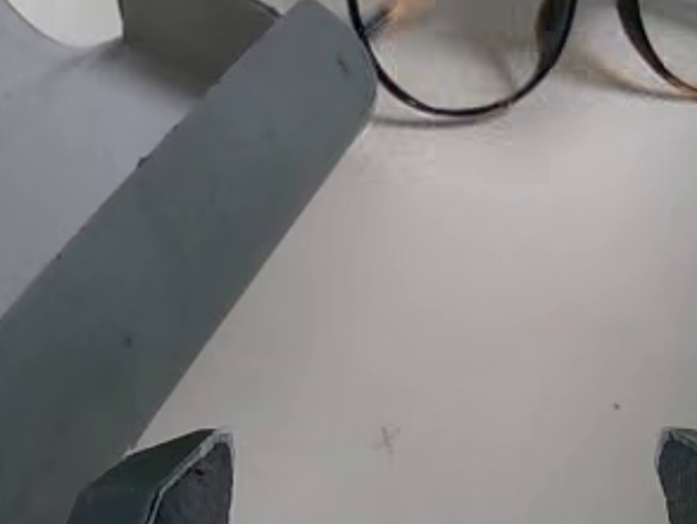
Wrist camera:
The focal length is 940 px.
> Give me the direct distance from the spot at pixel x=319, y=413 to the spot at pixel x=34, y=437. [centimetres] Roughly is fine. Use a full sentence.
The distance separating the spot at pixel x=319, y=413 and the spot at pixel x=34, y=437 is roughly 5 centimetres.
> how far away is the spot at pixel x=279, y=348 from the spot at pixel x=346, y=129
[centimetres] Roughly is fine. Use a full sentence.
Between the spot at pixel x=346, y=129 and the spot at pixel x=279, y=348, the distance is 5 centimetres.
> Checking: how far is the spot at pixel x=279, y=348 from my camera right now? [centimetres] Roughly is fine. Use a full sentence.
By my estimate, the spot at pixel x=279, y=348 is 17 centimetres from the camera.
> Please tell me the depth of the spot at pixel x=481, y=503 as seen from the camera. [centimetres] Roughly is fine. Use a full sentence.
Seen from the camera, the spot at pixel x=481, y=503 lies at a depth of 15 centimetres.
